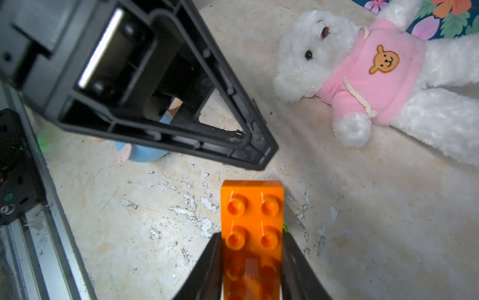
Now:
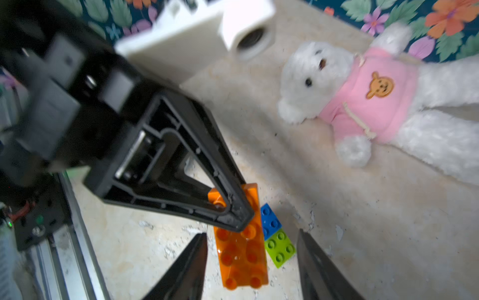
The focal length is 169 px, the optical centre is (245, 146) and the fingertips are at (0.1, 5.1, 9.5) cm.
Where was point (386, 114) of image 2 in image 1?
[389, 91]
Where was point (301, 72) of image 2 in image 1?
[301, 42]
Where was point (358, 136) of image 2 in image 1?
[358, 114]
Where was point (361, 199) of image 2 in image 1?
[357, 181]
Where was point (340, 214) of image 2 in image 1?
[335, 196]
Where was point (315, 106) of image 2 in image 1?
[314, 82]
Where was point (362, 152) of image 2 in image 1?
[362, 130]
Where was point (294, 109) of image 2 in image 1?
[291, 85]
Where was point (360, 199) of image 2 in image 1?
[356, 181]
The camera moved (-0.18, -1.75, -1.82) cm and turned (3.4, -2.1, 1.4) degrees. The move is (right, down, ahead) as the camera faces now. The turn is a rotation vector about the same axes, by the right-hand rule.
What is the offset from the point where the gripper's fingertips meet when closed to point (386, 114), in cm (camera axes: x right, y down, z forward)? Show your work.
Match in image 1: (389, 91)
Lens distortion: small
Without the rotation = (389, 91) rotated by (-3.4, 2.1, -1.4) degrees = (396, 97)
Shift in y = 97 - 114 = -17 px
Pixels from centre = 97 - 146 = -49 px
Depth = (focal length * move down - pixels from centre * move ahead) / shift = (169 * (-1.75) - (-49) * (-1.82)) / (-17) = (-295.75 - 89.18) / (-17) = -384.93 / (-17) = 22.6 cm
Right of the camera ≈ 18.8 cm
Down from the camera ≈ -4.0 cm
From the fingertips = (right, down, depth) - fingertips = (18.8, -4.0, 22.6) - (0.1, 5.1, 9.5) = (18.7, -9.1, 13.1) cm
Between the fingers? no
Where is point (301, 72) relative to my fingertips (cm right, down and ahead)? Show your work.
Match in image 1: (301, 42)
Lens distortion: small, but non-square pixels can throw off triangulation
Depth ≈ 26.8 cm
Right of the camera ≈ 8.7 cm
Down from the camera ≈ -11.0 cm
From the fingertips = (right, down, depth) - fingertips = (8.7, -11.0, 26.8) - (0.1, 5.1, 9.5) = (8.6, -16.1, 17.3) cm
Between the fingers? no
